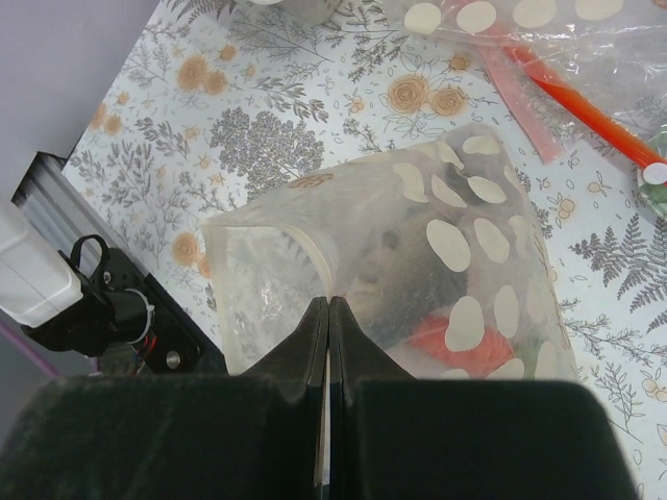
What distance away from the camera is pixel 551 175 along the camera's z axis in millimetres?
343

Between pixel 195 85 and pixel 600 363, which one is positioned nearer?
pixel 600 363

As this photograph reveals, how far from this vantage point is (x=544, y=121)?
1.140 ft

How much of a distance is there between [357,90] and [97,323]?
353 millimetres

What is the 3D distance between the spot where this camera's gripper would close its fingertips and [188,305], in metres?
0.371

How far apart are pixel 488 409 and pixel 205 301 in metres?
0.465

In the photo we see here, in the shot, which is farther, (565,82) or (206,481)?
(565,82)

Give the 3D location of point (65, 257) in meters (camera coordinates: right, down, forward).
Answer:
(-0.263, 0.003, 0.397)

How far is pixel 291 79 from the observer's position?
1.476ft

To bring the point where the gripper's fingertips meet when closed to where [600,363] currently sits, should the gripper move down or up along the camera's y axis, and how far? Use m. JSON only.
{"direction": "down", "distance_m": 0.066}

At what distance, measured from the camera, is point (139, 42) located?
54.9 cm

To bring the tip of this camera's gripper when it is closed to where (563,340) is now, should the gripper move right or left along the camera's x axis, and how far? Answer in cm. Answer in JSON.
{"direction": "right", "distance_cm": 18.1}

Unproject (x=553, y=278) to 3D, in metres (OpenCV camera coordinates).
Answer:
(0.182, 0.020, 0.336)

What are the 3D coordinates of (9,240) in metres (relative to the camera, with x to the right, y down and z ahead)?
(-0.241, -0.011, 0.301)

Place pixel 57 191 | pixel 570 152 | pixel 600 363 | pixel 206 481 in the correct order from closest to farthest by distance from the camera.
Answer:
pixel 206 481, pixel 600 363, pixel 570 152, pixel 57 191

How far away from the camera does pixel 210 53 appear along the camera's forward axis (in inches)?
19.62

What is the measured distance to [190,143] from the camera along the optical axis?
0.497m

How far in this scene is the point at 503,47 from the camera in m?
0.337

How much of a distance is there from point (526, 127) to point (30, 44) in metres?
0.587

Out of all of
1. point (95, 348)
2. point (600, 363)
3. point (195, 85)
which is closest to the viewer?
point (600, 363)

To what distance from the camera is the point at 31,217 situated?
1.989 feet

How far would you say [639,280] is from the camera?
12.34 inches

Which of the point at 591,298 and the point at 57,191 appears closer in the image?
the point at 591,298

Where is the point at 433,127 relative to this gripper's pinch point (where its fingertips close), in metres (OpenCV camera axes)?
(0.095, -0.139, 0.236)

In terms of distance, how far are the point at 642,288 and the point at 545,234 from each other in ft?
0.261

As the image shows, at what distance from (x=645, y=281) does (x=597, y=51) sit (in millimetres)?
183

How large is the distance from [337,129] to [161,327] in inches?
11.91
